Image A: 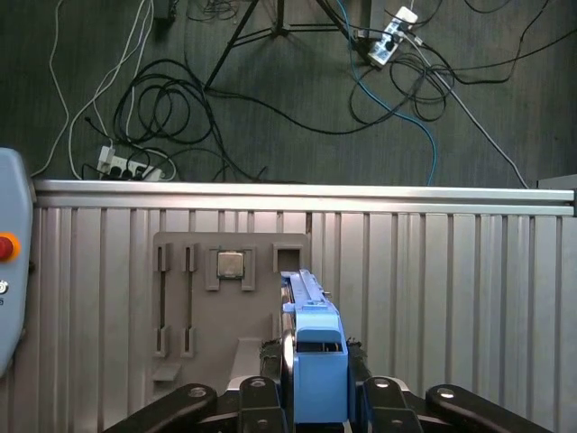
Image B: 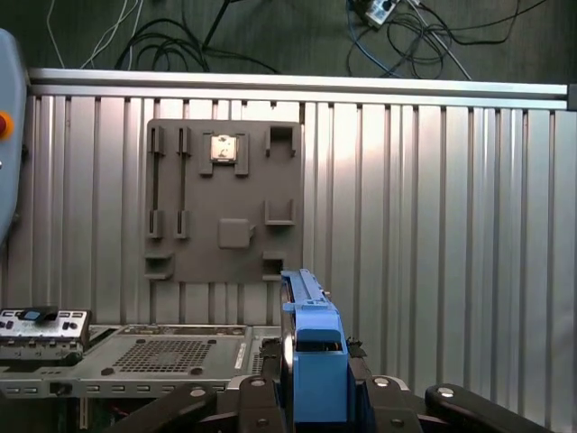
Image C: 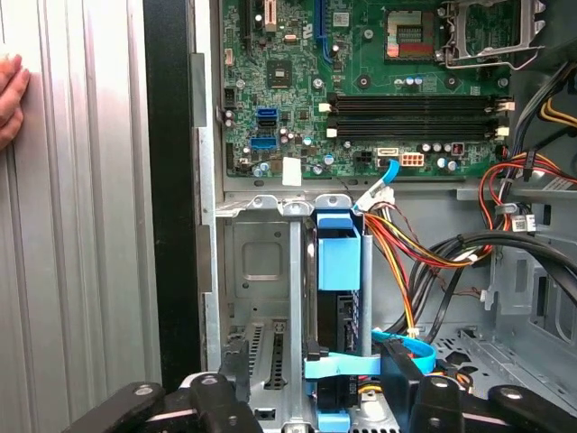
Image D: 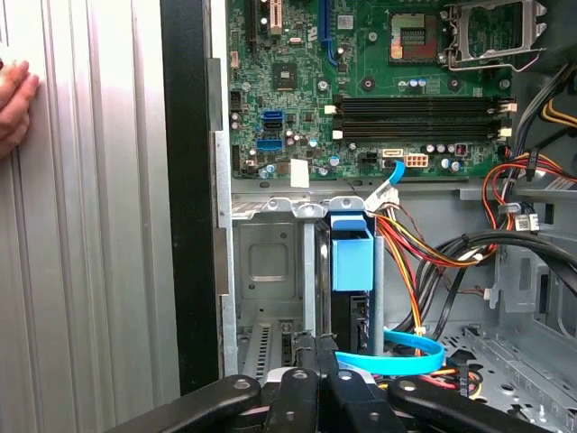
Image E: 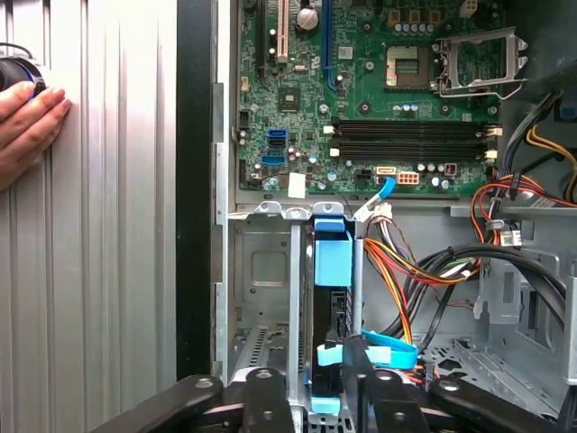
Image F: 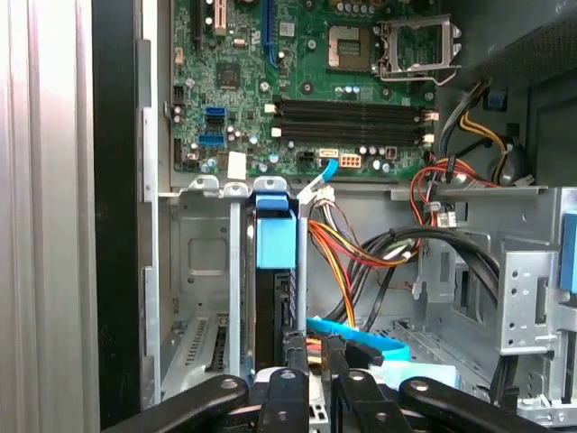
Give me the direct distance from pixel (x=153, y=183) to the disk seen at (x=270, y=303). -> ~89 mm
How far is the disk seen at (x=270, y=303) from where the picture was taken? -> ~198 mm
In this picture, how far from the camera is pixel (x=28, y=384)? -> ~331 mm
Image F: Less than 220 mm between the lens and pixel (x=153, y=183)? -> yes
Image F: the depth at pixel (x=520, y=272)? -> ~205 mm
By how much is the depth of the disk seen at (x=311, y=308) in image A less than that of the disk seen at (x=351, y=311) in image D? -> 42 mm
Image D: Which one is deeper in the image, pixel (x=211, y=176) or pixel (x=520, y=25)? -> pixel (x=520, y=25)
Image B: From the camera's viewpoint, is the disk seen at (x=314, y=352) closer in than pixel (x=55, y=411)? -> yes
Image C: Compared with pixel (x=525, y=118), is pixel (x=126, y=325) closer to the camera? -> no
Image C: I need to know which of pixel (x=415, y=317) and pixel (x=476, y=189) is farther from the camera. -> pixel (x=476, y=189)
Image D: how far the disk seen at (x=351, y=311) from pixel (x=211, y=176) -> ~100 mm
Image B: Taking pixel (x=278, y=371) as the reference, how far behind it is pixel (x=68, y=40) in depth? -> ~1154 mm
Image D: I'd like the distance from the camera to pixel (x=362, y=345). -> ~191 mm
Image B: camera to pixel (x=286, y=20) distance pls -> ~1305 mm
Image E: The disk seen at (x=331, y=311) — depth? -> ~211 mm
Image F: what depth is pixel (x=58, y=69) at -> ~317 mm
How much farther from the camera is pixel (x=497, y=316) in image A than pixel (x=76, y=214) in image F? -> 170 mm
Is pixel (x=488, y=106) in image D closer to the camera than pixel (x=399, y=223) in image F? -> yes
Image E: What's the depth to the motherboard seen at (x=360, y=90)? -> ~337 mm
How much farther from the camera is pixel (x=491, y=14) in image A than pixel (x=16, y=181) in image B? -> 893 mm
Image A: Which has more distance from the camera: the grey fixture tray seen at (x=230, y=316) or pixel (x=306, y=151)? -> pixel (x=306, y=151)
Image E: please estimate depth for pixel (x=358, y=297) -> ~213 mm
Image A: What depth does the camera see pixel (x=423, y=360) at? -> ~492 mm
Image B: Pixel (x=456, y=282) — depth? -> ~494 mm
